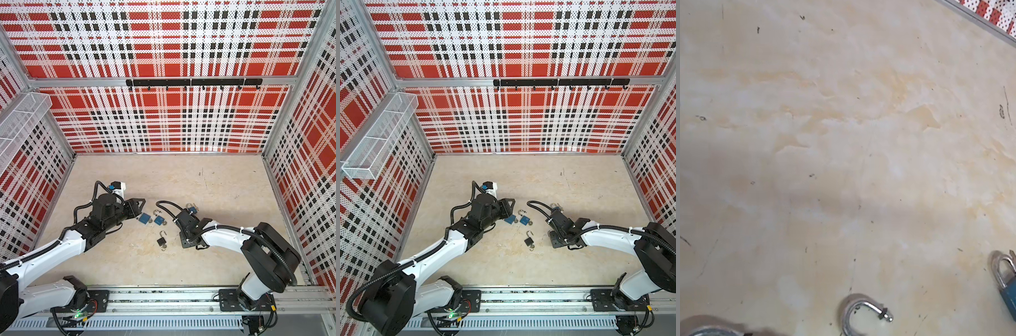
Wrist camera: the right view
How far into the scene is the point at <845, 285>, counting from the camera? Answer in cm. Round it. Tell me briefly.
26cm from the camera.
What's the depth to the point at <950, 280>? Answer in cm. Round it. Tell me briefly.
Approximately 29cm.
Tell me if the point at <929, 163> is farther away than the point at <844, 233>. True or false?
True
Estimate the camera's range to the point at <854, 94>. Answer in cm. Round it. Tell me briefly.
About 34cm.
